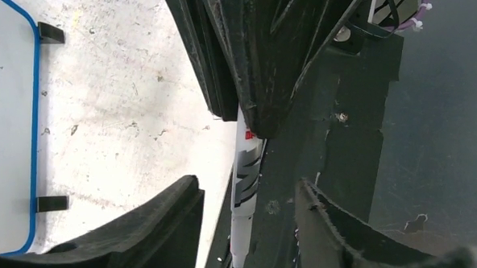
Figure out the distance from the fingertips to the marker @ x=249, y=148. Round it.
3 centimeters
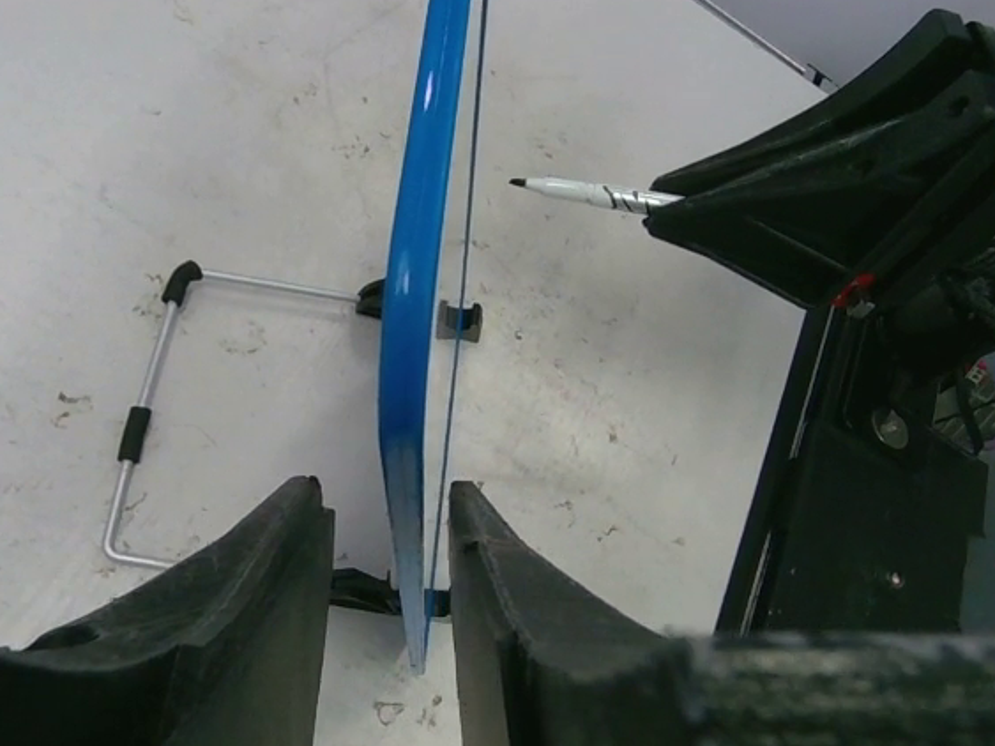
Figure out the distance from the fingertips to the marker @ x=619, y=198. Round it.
23 centimeters
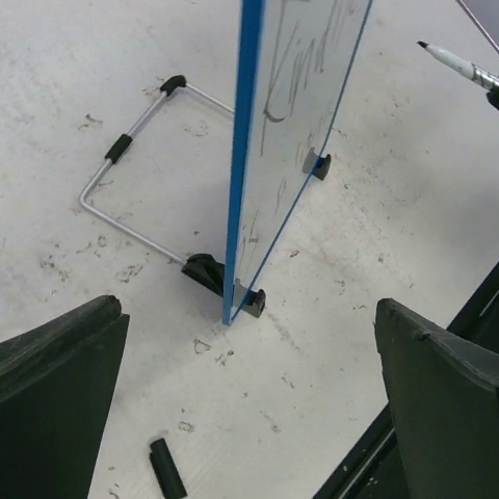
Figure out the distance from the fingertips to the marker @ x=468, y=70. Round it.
26 centimeters
